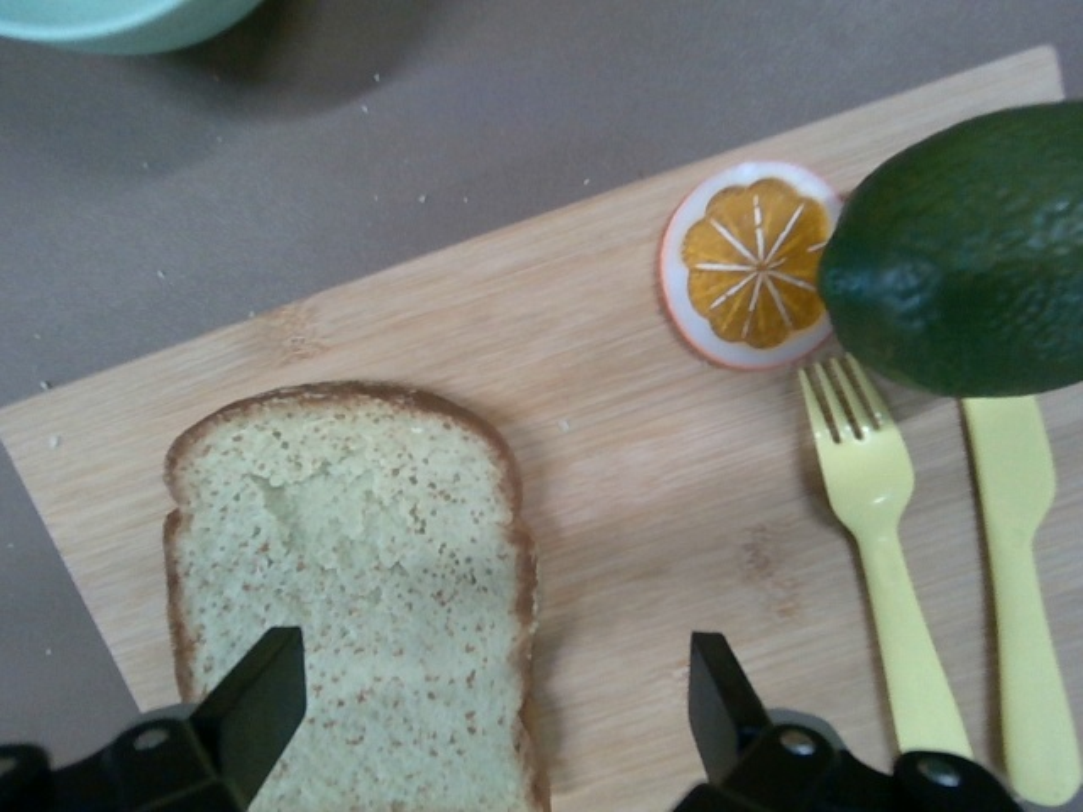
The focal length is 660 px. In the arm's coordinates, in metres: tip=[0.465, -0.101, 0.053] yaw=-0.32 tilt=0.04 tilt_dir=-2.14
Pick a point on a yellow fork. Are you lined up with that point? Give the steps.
Yellow fork: pixel (863, 455)
Where the gripper would land: (508, 596)
Offset right in the picture ≈ 0.105 m
Offset up in the picture ≈ 0.040 m
Picture right, in the arm's axes = (cos(yaw), sin(yaw)) = (cos(-0.32), sin(-0.32)) = (0.949, -0.315)
Picture up, in the arm's axes = (-sin(yaw), cos(yaw)) = (0.315, 0.949)
Move = offset right * picture right + offset up * picture up = 0.105 * (0.949, -0.315) + 0.040 * (0.315, 0.949) = (0.112, 0.005) m
Target = tip + move = (0.465, -0.101) + (0.112, 0.005) = (0.577, -0.096) m
Distance to move = sqrt(0.112^2 + 0.005^2) = 0.112 m
Lined up (within 0.02 m)? 0.112 >= 0.02, so no
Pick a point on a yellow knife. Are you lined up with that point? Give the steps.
Yellow knife: pixel (1009, 444)
Where the gripper would land: (508, 596)
Offset right in the picture ≈ 0.152 m
Offset up in the picture ≈ 0.042 m
Picture right, in the arm's axes = (cos(yaw), sin(yaw)) = (cos(-0.32), sin(-0.32)) = (0.949, -0.315)
Picture up, in the arm's axes = (-sin(yaw), cos(yaw)) = (0.315, 0.949)
Move = offset right * picture right + offset up * picture up = 0.152 * (0.949, -0.315) + 0.042 * (0.315, 0.949) = (0.157, -0.008) m
Target = tip + move = (0.465, -0.101) + (0.157, -0.008) = (0.622, -0.109) m
Distance to move = sqrt(0.157^2 + (-0.008)^2) = 0.157 m
Lined up (within 0.02 m)? 0.157 >= 0.02, so no
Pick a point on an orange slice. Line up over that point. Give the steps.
Orange slice: pixel (747, 237)
Where the gripper would land: (508, 596)
Offset right in the picture ≈ 0.068 m
Offset up in the picture ≈ 0.103 m
Picture right, in the arm's axes = (cos(yaw), sin(yaw)) = (cos(-0.32), sin(-0.32)) = (0.949, -0.315)
Picture up, in the arm's axes = (-sin(yaw), cos(yaw)) = (0.315, 0.949)
Move = offset right * picture right + offset up * picture up = 0.068 * (0.949, -0.315) + 0.103 * (0.315, 0.949) = (0.097, 0.076) m
Target = tip + move = (0.465, -0.101) + (0.097, 0.076) = (0.562, -0.025) m
Distance to move = sqrt(0.097^2 + 0.076^2) = 0.123 m
Already lined up (within 0.02 m)? 0.123 >= 0.02, so no
